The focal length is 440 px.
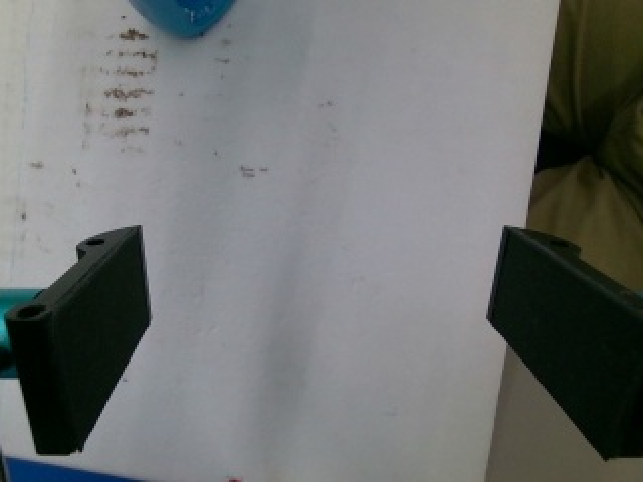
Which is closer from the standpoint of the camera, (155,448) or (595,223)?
(155,448)

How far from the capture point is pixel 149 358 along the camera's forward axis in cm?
25.3

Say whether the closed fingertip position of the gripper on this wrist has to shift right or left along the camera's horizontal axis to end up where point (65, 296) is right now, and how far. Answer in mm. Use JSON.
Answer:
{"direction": "left", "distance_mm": 42}

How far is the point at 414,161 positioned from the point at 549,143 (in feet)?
0.977

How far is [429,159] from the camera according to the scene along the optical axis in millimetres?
257

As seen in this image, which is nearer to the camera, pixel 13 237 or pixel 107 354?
pixel 107 354

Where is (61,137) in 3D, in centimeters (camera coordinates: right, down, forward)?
(-15.4, -6.1, 24.3)

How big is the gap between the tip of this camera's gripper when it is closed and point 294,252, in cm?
14.3

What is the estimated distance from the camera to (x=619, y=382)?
7.4cm

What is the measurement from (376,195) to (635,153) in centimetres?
27.8

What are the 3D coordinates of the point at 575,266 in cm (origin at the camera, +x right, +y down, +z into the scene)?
(4.7, 0.5, 8.5)

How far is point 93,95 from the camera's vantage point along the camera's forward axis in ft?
0.796

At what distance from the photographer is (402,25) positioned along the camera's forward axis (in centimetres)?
25.2

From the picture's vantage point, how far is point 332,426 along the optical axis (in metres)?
0.262

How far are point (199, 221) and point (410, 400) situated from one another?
0.538 feet

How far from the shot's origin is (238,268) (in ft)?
0.833

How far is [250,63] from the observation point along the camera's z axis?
24.8 centimetres

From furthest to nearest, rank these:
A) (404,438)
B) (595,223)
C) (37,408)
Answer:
(595,223), (404,438), (37,408)

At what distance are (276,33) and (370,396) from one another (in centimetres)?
22.0

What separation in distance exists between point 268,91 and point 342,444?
214 millimetres

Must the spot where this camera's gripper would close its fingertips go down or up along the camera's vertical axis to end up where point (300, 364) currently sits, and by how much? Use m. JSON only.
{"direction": "down", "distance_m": 0.067}

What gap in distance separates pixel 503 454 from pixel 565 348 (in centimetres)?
69.4

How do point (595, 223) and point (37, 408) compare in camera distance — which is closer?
point (37, 408)

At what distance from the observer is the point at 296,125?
25.1 centimetres

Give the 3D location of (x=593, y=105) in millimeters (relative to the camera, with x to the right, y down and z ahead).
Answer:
(253, -127, 430)

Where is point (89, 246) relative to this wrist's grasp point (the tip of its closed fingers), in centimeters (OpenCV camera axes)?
(-5.0, -0.5, -2.4)

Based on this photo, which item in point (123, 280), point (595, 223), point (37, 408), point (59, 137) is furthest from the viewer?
point (595, 223)
